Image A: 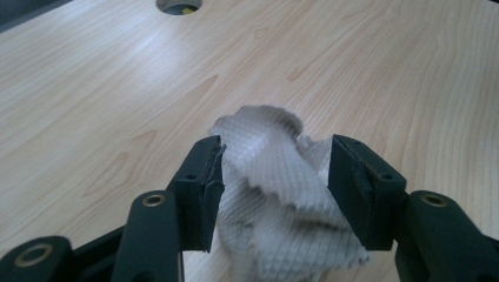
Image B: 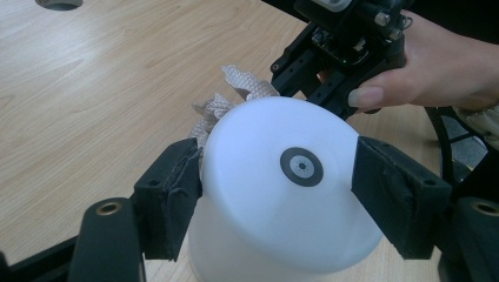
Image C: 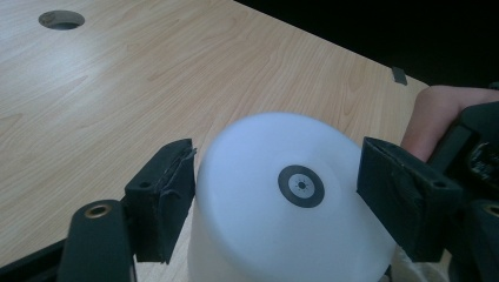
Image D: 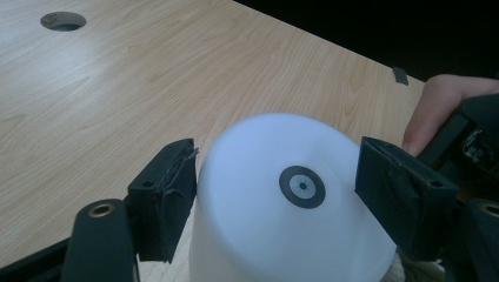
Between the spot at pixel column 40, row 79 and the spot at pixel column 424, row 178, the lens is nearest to the spot at pixel column 424, row 178.
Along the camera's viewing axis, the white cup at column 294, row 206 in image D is 8.6 centimeters out.
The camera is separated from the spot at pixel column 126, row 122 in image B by 23.8 centimeters.
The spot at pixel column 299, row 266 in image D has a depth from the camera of 7.4 centimeters.
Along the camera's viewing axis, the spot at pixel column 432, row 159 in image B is 31.8 centimeters out.
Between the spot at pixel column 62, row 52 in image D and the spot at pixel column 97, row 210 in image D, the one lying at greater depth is the spot at pixel column 62, row 52 in image D.
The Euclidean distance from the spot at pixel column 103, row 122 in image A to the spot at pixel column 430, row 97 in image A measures 27.1 centimeters.
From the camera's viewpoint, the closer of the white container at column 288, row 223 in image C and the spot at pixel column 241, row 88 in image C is the white container at column 288, row 223 in image C.
